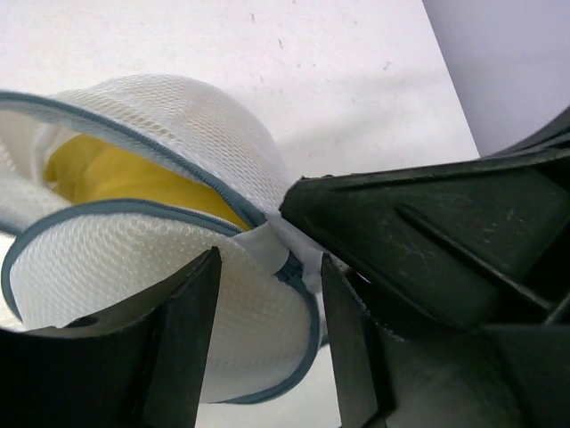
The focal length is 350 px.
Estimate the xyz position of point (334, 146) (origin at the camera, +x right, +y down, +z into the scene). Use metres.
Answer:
(0.054, -0.074, 0.370)

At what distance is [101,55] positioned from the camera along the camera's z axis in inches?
10.86

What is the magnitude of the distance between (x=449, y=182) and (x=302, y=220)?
4.5 cm

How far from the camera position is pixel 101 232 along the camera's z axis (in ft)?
0.42

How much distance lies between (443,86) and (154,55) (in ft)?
1.25

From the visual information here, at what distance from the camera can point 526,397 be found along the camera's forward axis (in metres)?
0.03

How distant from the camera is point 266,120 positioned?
0.34m

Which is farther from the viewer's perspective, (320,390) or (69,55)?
(320,390)

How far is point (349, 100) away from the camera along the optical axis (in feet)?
1.28

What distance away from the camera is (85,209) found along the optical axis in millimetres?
129

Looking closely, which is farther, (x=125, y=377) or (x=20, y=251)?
(x=20, y=251)

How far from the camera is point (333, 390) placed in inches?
12.44

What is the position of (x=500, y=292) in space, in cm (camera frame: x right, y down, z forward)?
(6.4, 2.2, 10.2)

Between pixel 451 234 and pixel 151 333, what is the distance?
0.09m

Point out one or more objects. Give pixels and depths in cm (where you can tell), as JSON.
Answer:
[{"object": "laundry bag", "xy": [134, 268], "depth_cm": 13.3}, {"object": "table", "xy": [268, 53], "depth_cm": 35.2}, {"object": "bra", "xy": [117, 174]}]

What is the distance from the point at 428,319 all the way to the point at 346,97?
1.154ft

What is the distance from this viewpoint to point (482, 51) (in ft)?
1.63

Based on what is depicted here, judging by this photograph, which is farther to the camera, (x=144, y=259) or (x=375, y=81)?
(x=375, y=81)
